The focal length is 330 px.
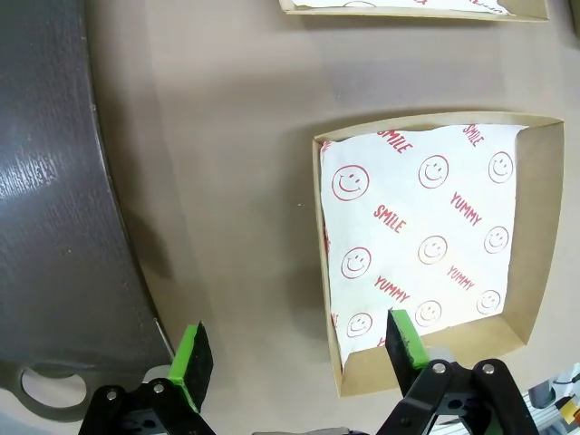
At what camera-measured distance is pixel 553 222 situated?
14.2 centimetres

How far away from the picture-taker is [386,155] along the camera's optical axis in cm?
15.2

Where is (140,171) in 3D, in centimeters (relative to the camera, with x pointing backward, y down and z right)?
(-15.1, -2.5, -7.4)

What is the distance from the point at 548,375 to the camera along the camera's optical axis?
0.744ft

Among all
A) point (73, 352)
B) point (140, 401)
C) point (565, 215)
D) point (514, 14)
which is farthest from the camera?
point (73, 352)

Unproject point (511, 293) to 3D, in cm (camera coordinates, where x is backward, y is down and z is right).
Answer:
(-17.9, 4.7, 14.7)

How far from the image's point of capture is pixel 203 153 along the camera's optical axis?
0.490 ft

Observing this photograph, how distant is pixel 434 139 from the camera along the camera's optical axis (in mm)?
149

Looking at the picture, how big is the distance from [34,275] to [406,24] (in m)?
0.259

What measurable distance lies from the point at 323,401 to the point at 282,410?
0.032 m

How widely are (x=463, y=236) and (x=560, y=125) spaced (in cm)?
8.5

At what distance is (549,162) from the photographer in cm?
13.7

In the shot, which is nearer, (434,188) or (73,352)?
(434,188)

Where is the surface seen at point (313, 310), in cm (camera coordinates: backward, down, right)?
(-18.1, 5.0, 1.3)

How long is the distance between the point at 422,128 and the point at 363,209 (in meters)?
0.050

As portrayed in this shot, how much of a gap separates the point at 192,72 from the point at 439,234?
0.496 ft

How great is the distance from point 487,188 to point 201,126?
15.3 cm

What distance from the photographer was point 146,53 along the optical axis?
131mm

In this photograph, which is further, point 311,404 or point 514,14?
point 311,404

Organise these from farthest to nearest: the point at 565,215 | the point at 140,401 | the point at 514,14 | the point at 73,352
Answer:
the point at 73,352 → the point at 565,215 → the point at 514,14 → the point at 140,401

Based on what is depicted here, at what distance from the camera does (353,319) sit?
0.184 meters

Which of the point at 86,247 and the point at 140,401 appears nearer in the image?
the point at 140,401

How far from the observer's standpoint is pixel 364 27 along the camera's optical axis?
13.1 centimetres
